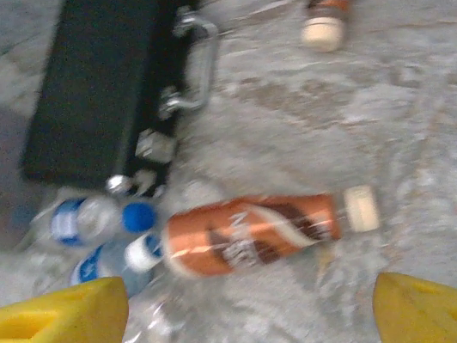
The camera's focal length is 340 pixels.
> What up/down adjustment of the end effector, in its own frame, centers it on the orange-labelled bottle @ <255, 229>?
Down 7.2 cm.
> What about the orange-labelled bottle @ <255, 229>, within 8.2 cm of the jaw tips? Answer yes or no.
No.
